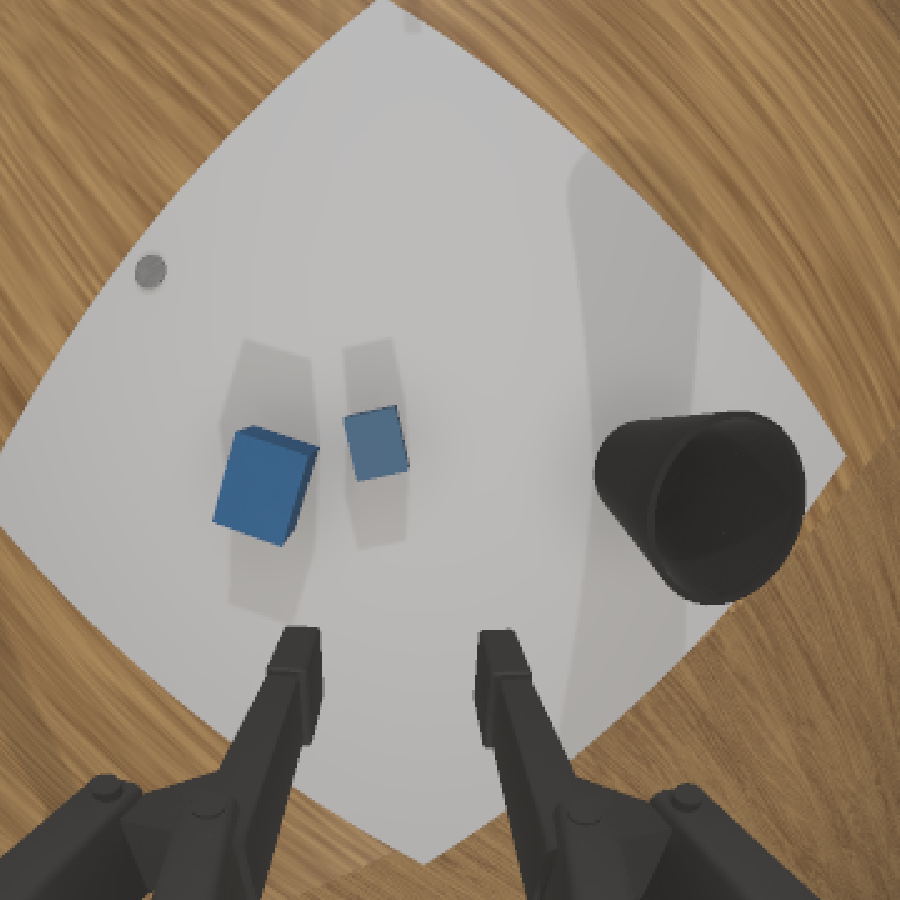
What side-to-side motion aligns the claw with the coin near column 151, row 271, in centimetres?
Should be 14.1 centimetres left.
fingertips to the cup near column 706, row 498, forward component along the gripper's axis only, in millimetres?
Looks like 143 millimetres.
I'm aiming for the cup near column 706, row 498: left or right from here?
That's right.
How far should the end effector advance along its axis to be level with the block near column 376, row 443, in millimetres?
Approx. 153 millimetres.
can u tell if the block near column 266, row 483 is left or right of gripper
Easy: left.
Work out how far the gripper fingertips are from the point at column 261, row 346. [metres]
0.209 metres, roughly.
